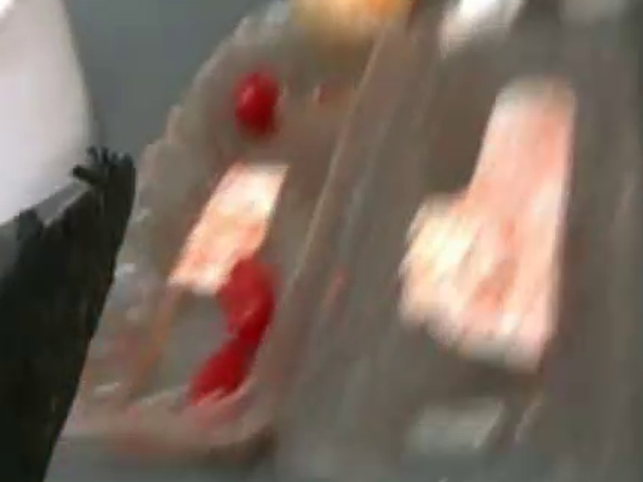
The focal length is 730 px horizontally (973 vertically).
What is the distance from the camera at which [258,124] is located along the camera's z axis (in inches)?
14.89

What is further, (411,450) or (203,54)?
(203,54)

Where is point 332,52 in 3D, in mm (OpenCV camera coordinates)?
(6, -82, 411)

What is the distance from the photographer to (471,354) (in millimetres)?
257

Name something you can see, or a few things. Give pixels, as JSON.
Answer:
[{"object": "clear hinged plastic tray", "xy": [378, 270]}]

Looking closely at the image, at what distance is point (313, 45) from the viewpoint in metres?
0.416

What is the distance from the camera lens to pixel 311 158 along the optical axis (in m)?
0.357

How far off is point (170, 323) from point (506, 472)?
0.146 meters

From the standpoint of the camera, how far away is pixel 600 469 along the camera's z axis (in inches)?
8.50

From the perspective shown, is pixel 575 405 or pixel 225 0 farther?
pixel 225 0

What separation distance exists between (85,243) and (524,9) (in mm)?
316

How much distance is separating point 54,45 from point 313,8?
0.137m

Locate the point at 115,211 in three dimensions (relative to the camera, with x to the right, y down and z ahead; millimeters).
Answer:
(-33, -4, 120)

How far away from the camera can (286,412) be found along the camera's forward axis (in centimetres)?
27.2

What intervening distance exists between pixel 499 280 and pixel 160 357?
135mm

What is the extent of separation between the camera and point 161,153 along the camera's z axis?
36.7 centimetres

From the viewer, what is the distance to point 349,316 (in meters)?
0.289

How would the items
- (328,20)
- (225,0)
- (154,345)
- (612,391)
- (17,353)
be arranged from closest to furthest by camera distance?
(17,353)
(612,391)
(154,345)
(328,20)
(225,0)
